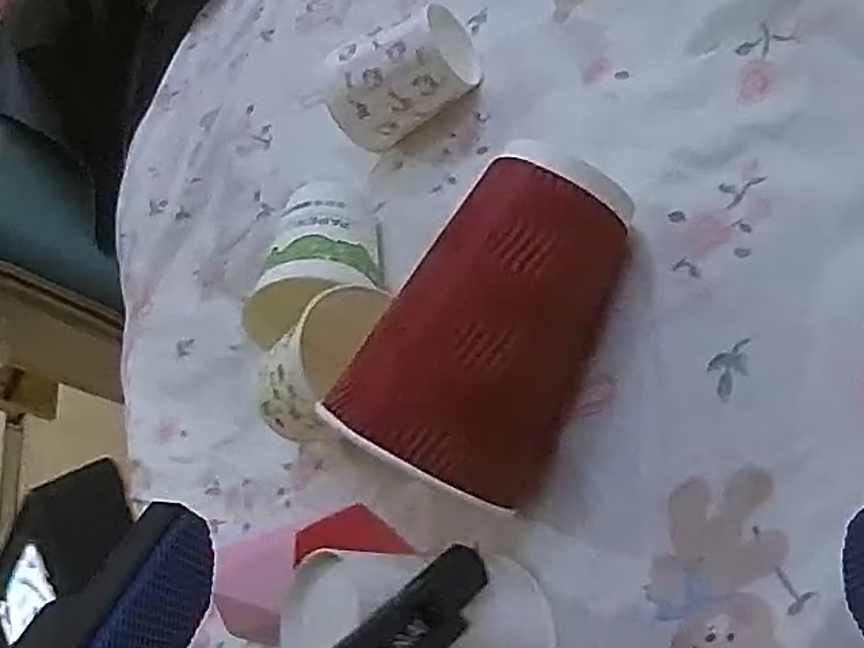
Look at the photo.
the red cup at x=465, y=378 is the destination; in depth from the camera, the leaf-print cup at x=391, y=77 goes closer
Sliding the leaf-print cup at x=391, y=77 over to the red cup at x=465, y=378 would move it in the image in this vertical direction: down.
